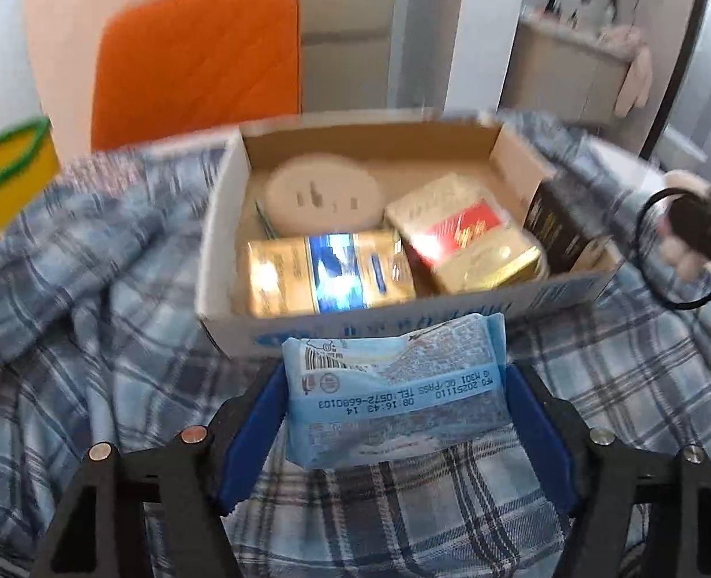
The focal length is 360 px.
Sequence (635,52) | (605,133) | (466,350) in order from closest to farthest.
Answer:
(466,350) < (635,52) < (605,133)

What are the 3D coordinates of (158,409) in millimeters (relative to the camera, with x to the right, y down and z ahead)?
(-100, 61, 151)

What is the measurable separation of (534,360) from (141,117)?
1.810 ft

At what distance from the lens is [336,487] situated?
14.1 cm

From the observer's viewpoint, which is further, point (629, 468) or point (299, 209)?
point (299, 209)

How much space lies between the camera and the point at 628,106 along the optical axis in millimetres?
1142

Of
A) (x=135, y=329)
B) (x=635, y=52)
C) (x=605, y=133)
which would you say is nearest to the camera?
(x=135, y=329)

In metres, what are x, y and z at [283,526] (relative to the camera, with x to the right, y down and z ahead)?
(-0.033, 0.102, 0.125)

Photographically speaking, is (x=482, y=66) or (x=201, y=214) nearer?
(x=201, y=214)

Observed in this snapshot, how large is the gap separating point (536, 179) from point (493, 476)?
22.5 cm

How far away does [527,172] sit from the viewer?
0.261 metres

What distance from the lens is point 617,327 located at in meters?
0.182

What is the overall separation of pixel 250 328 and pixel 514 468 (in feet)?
0.458

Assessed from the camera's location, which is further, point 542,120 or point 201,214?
point 542,120

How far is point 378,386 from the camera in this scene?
0.320ft

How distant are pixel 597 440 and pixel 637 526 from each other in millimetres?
132

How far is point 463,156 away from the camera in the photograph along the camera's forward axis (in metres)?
0.304

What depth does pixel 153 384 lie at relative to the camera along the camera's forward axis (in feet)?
0.527

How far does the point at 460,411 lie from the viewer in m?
0.099

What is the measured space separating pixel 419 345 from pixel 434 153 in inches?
9.51

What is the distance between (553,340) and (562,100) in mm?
1470

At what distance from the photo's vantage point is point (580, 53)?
96.1 centimetres

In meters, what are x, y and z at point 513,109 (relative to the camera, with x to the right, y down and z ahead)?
(0.636, -0.736, 1.219)
